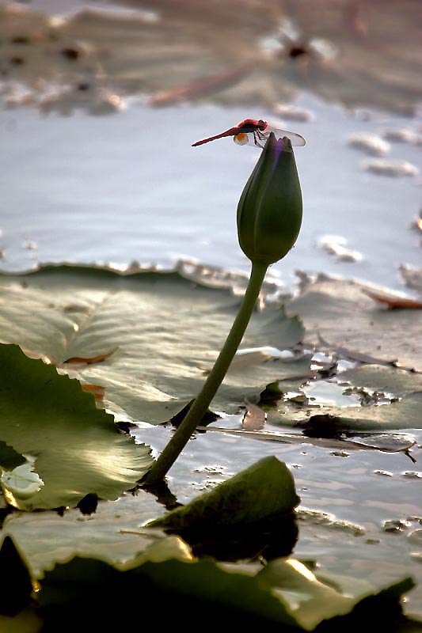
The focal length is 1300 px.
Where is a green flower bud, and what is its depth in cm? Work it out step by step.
Position in the image: (271, 205)
Edge pixels: (263, 263), (280, 138)
Span in the image = √((280 − 263)² + (263 − 138)²) = 126 px
Real span ≈ 6.3 cm
Distance = focal length × real span ÷ span in the image = 1300 × 6.3 ÷ 126 = 65.0 cm
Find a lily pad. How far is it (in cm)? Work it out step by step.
Position in the image: (239, 499)
Edge pixels: (149, 524), (293, 480)
Span in the image = √((293 − 149)² + (524 − 480)²) = 151 px
Real span ≈ 7.7 cm
Distance = focal length × real span ÷ span in the image = 1300 × 7.7 ÷ 151 = 66.3 cm
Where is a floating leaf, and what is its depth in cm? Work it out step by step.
Position in the image: (203, 591)
Edge pixels: (41, 588), (405, 591)
Span in the image = √((405 − 41)² + (591 − 588)²) = 364 px
Real span ≈ 15.8 cm
Distance = focal length × real span ÷ span in the image = 1300 × 15.8 ÷ 364 = 56.4 cm
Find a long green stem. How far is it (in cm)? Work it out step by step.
Position in the image: (210, 380)
Edge pixels: (153, 485), (267, 267)
Span in the image = √((267 − 153)² + (485 − 267)²) = 246 px
Real span ≈ 12.8 cm
Distance = focal length × real span ÷ span in the image = 1300 × 12.8 ÷ 246 = 67.6 cm
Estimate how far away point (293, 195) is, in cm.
64.6
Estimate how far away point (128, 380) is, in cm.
82.1
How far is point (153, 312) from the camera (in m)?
0.94
